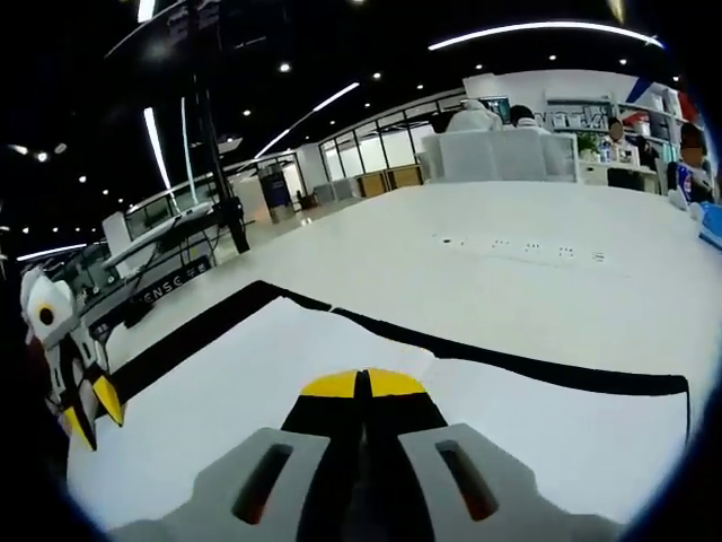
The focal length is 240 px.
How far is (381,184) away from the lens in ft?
18.22

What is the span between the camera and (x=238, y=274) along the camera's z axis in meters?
0.41

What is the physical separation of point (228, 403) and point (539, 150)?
112.5 centimetres

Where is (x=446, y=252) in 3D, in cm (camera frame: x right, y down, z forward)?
(10.0, -1.9, 27.1)

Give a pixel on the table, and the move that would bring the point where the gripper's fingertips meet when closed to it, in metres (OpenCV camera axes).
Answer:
(542, 243), offset (0.202, -0.085, 0.094)

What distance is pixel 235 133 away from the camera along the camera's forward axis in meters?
3.95

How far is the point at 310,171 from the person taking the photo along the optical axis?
533.4 cm

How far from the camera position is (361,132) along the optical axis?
5.14 m

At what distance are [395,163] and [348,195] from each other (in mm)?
1423

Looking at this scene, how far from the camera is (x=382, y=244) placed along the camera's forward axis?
1.158ft

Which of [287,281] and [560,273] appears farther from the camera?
[287,281]

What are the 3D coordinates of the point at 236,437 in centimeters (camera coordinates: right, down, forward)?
(-7.4, 9.9, 9.8)

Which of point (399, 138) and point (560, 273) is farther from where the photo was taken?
point (399, 138)

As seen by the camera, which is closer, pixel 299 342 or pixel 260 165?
pixel 299 342

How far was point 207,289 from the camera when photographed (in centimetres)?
38.2

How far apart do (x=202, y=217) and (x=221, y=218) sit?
0.403ft

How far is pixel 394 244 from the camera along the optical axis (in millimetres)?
340

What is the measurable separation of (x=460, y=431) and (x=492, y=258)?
0.21m
